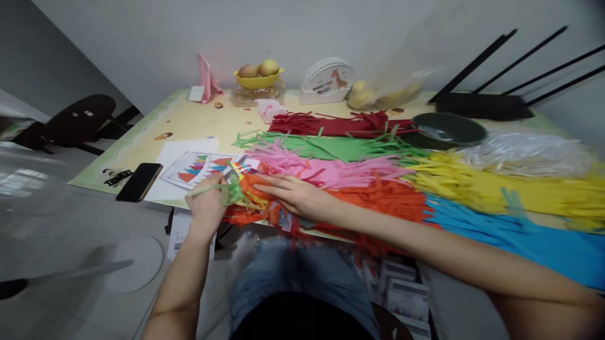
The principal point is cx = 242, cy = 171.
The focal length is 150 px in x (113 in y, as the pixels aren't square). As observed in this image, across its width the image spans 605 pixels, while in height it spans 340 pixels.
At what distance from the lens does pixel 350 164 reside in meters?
0.418

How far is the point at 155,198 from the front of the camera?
430 millimetres

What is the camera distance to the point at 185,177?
408 mm

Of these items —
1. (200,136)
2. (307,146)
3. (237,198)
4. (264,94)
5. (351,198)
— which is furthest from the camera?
(264,94)

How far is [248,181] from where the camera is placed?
29.6 cm

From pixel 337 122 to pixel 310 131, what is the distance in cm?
12.8

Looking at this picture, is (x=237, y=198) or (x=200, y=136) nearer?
(x=237, y=198)

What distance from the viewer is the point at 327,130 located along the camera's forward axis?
0.518 meters

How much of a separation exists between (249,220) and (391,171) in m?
0.386

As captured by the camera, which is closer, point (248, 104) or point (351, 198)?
point (351, 198)

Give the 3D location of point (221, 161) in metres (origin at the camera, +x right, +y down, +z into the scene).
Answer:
(-0.055, -0.035, 0.391)

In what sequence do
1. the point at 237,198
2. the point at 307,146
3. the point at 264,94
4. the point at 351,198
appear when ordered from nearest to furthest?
the point at 237,198 < the point at 351,198 < the point at 307,146 < the point at 264,94

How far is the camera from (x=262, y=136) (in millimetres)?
533

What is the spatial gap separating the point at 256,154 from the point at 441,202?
0.476m

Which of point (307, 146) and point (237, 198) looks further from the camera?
point (307, 146)

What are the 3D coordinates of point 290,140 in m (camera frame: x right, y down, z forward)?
(0.161, -0.138, 0.505)

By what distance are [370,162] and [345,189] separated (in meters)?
0.128

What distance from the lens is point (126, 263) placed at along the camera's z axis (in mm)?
989

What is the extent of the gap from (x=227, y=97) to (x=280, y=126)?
1.233ft

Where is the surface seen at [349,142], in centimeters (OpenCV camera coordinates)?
(34.0, -12.2, 48.2)

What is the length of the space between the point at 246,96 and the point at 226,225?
789 mm

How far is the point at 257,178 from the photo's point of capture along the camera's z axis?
0.950ft

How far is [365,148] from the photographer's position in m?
0.458
